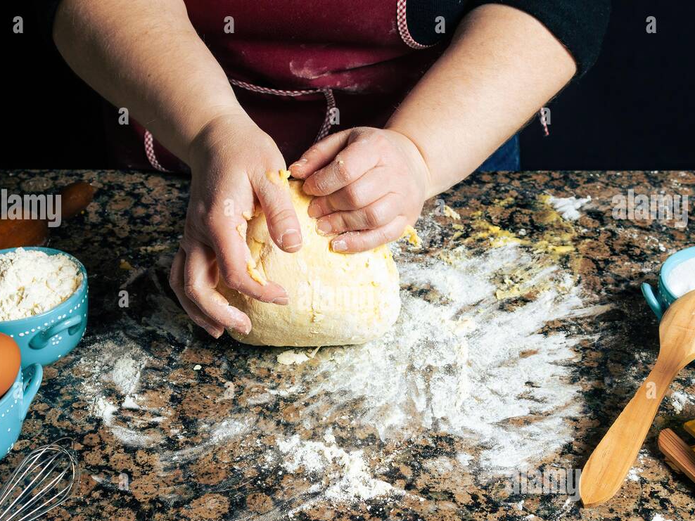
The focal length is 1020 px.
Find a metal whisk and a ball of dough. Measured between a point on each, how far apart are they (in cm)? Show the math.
Metal whisk: at (3, 516), depth: about 62.5 cm
Ball of dough: at (316, 287), depth: about 72.3 cm
Offset in the image plane: about 23.7 cm
Depth offset = 72.3 - 62.5 = 9.8 cm
Straight-line distance = sqrt(offset in the image plane^2 + depth offset^2) = sqrt(23.7^2 + 9.8^2) = 25.6 cm
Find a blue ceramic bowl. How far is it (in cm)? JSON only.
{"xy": [28, 329], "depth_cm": 70.5}
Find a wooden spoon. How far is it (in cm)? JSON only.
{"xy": [641, 410], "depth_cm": 67.2}
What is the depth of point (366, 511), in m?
0.64
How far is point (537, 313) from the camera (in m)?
0.78
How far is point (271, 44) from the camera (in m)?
0.84
